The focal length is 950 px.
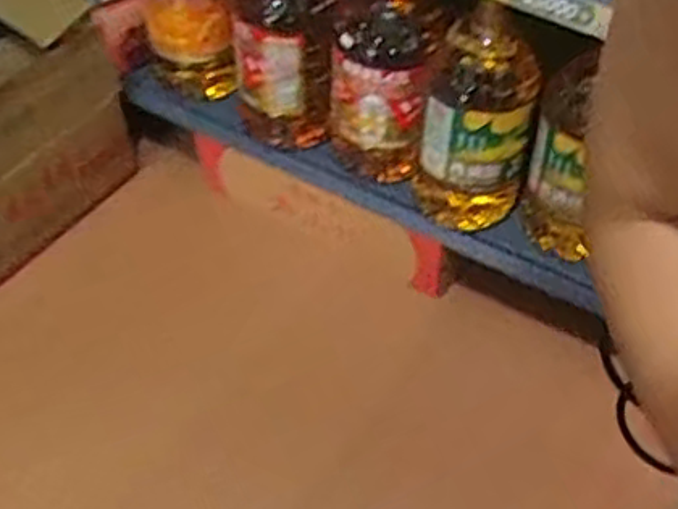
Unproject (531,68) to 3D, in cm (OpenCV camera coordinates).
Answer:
(24.5, -23.5, 119.3)

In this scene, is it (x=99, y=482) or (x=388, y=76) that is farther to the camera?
(x=99, y=482)

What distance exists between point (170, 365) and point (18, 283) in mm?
274

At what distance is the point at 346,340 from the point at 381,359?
69 mm

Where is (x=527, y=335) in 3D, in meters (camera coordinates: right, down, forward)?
(0.284, 0.122, 1.413)

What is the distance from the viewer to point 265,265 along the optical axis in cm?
154.6

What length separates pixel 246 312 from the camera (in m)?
1.55

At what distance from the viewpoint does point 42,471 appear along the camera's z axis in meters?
1.48

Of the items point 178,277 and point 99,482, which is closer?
point 99,482

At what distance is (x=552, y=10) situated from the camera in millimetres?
1082

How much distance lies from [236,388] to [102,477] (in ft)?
0.78

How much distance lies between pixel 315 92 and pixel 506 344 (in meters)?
0.48

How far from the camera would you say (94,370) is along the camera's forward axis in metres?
1.54

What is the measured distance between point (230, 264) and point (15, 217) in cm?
33.7

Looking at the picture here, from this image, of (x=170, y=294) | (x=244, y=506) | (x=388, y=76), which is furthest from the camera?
(x=170, y=294)

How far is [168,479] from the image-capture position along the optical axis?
4.823ft

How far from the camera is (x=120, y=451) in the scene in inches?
58.85

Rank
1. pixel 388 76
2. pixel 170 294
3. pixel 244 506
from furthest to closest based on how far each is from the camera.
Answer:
pixel 170 294
pixel 244 506
pixel 388 76

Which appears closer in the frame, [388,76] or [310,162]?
[388,76]

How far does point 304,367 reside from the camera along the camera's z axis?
1.48 metres

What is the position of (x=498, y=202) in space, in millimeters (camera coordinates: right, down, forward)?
(224, -73, 1323)

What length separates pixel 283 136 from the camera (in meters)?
1.50

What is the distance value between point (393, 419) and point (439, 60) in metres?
0.53
